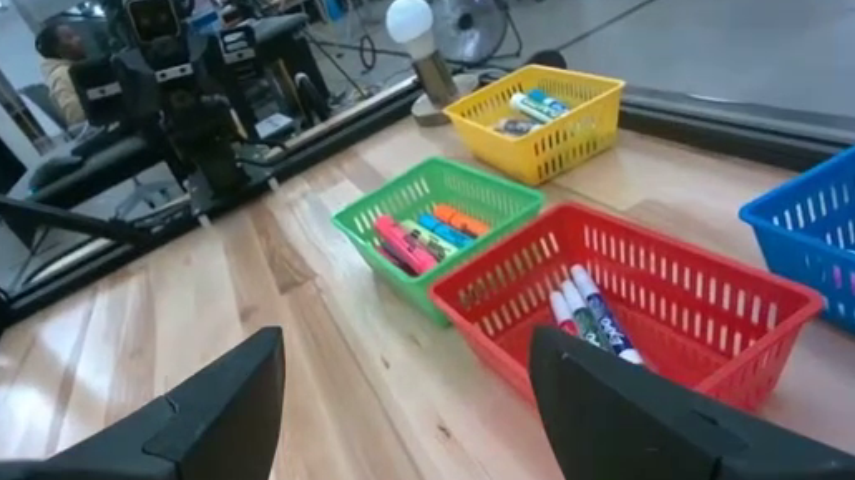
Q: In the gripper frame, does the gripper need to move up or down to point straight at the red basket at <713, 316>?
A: down
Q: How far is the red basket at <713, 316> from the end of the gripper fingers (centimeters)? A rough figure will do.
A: 23 centimeters
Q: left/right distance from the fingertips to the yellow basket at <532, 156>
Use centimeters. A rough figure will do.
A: right: 14 centimeters
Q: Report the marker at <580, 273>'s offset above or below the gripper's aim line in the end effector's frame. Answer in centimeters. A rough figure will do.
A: down: 8 centimeters
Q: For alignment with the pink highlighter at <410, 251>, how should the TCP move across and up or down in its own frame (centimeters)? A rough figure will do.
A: right: 3 centimeters, down: 9 centimeters
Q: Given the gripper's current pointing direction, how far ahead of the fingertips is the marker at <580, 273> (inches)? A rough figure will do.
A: 9 inches
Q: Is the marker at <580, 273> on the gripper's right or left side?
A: right
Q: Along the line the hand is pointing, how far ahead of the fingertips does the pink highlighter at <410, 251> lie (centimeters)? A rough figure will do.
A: 29 centimeters
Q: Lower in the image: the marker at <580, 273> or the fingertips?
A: the fingertips
